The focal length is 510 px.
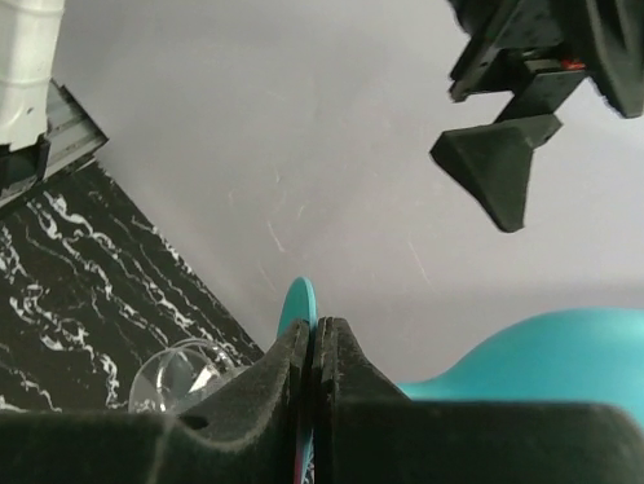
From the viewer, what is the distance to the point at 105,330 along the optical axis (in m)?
0.647

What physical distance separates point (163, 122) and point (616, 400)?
2.407ft

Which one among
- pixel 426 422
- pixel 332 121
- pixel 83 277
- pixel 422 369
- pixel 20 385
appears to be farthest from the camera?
pixel 422 369

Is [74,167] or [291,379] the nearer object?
[291,379]

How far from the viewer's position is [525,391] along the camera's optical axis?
0.527ft

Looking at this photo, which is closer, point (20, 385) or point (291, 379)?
point (291, 379)

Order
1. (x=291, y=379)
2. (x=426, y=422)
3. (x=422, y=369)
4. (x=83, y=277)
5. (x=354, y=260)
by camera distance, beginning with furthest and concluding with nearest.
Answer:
(x=422, y=369), (x=354, y=260), (x=83, y=277), (x=291, y=379), (x=426, y=422)

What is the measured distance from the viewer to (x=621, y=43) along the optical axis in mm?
222

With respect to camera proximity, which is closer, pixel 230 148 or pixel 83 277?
pixel 83 277

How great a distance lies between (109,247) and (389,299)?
44.2 cm

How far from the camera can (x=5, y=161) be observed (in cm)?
45.7

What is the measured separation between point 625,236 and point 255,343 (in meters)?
0.625

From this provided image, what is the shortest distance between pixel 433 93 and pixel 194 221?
0.423 metres

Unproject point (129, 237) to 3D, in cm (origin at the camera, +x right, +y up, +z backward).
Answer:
(-28.2, 0.6, -76.1)

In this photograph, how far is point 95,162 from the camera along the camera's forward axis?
0.770m

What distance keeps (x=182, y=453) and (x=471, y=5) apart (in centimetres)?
32.6

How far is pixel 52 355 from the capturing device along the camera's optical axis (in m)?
0.572

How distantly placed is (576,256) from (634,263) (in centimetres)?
8.9

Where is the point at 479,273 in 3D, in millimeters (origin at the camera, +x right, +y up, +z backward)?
(253, -51, -806)

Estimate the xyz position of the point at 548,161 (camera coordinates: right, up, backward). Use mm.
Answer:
(319, 114, -707)

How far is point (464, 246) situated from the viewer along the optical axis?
2.586 ft

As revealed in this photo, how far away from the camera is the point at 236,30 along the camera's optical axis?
2.282 feet

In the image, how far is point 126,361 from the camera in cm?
65.2
